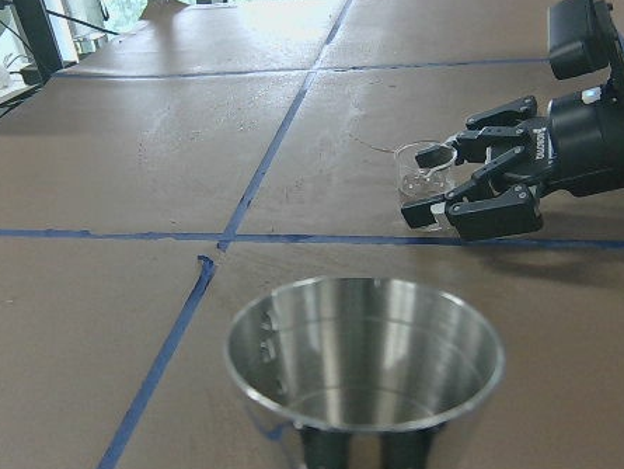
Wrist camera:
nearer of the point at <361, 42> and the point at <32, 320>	The point at <32, 320>
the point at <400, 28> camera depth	98cm
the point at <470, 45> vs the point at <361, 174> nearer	The point at <361, 174>
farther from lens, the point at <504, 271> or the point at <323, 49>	The point at <323, 49>
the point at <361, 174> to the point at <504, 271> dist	19cm
